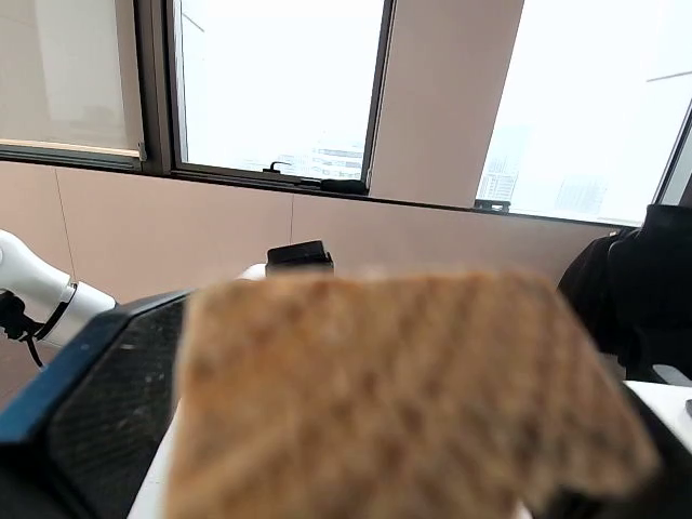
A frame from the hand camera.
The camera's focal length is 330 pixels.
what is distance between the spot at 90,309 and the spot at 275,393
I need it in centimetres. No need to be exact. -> It's about 40 cm.
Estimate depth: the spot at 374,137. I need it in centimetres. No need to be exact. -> Maybe 144 cm.
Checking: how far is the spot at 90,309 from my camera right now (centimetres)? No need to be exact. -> About 36 cm from the camera.
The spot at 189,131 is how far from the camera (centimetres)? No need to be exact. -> Depth: 159 cm.
